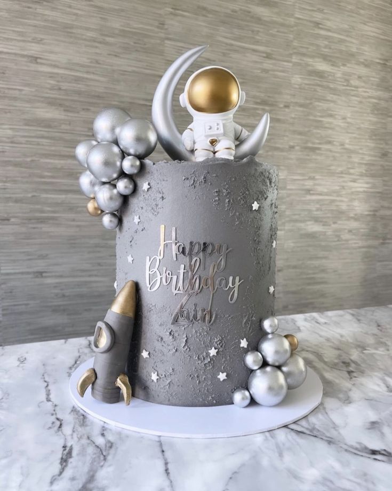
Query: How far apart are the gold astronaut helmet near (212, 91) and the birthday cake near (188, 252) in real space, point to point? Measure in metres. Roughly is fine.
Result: Around 0.16 metres.
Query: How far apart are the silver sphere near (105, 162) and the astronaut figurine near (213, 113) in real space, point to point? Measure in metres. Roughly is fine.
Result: Around 0.12 metres.
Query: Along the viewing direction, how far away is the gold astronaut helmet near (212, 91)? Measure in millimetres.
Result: 614 millimetres from the camera.
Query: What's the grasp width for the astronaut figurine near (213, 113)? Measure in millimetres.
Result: Maybe 61 millimetres.
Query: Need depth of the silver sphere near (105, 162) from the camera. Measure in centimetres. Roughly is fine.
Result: Roughly 60 centimetres.
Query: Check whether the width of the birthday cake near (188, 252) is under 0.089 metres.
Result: nope
